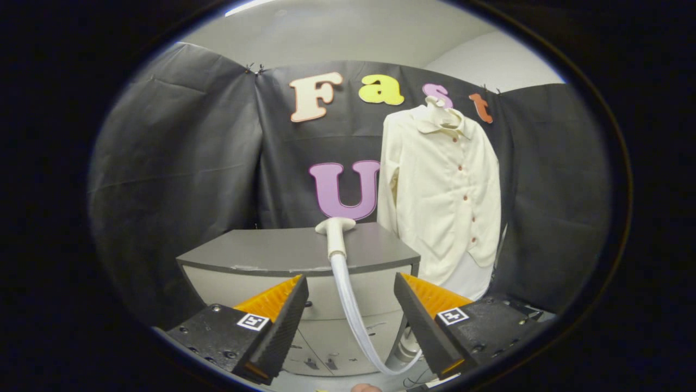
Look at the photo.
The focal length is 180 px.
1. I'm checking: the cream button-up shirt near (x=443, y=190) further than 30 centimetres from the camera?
yes
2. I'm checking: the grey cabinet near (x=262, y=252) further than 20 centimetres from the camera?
yes
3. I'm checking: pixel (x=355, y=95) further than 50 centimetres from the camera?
yes
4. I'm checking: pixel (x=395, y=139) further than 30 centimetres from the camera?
yes
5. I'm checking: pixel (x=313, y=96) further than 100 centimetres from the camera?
no
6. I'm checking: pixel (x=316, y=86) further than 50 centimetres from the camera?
yes
